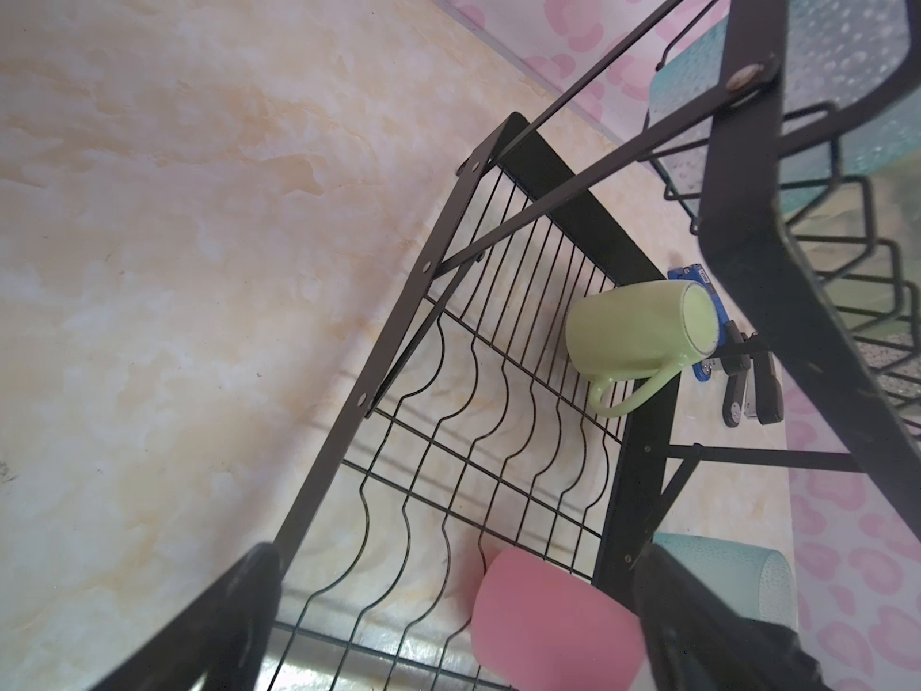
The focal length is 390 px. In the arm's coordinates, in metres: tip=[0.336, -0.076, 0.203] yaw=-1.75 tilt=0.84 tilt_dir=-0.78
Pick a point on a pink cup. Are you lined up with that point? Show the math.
Pink cup: at (555, 637)
Spot straight below the gripper: (292, 480)
Gap right in the image ~ 0.142 m
Gap up in the image ~ -0.088 m
Image right, in the arm's axes = (cos(yaw), sin(yaw)) = (cos(-1.75), sin(-1.75)) = (-0.178, -0.984)
Image up, in the arm's axes = (-sin(yaw), cos(yaw)) = (0.984, -0.178)
Move = gap right * image right + gap up * image up = 0.142 * (-0.178, -0.984) + (-0.088) * (0.984, -0.178) = (-0.112, -0.124) m
New position = tip + move = (0.336, -0.076) + (-0.112, -0.124) = (0.224, -0.200) m
Distance to move = sqrt((-0.112)**2 + (-0.124)**2) = 0.167 m
Lined up (within 0.02 m)? 0.167 >= 0.02, so no
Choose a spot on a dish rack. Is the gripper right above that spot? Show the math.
Dish rack: at (470, 462)
Spot straight below the gripper: (292, 480)
Gap right in the image ~ 0.135 m
Gap up in the image ~ 0.004 m
Image right, in the arm's axes = (cos(yaw), sin(yaw)) = (cos(-1.75), sin(-1.75)) = (-0.178, -0.984)
Image up, in the arm's axes = (-sin(yaw), cos(yaw)) = (0.984, -0.178)
Move = gap right * image right + gap up * image up = 0.135 * (-0.178, -0.984) + 0.004 * (0.984, -0.178) = (-0.020, -0.134) m
New position = tip + move = (0.336, -0.076) + (-0.020, -0.134) = (0.316, -0.210) m
Distance to move = sqrt((-0.020)**2 + (-0.134)**2) = 0.135 m
Lined up (within 0.02 m)? 0.135 >= 0.02, so no
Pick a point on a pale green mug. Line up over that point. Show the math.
Pale green mug: at (643, 329)
Spot straight below the gripper: (292, 480)
Gap right in the image ~ 0.241 m
Gap up in the image ~ 0.103 m
Image right, in the arm's axes = (cos(yaw), sin(yaw)) = (cos(-1.75), sin(-1.75)) = (-0.178, -0.984)
Image up, in the arm's axes = (-sin(yaw), cos(yaw)) = (0.984, -0.178)
Move = gap right * image right + gap up * image up = 0.241 * (-0.178, -0.984) + 0.103 * (0.984, -0.178) = (0.058, -0.255) m
New position = tip + move = (0.336, -0.076) + (0.058, -0.255) = (0.394, -0.331) m
Distance to move = sqrt(0.058**2 + (-0.255)**2) = 0.262 m
Lined up before the move (within 0.02 m)? 0.262 >= 0.02, so no
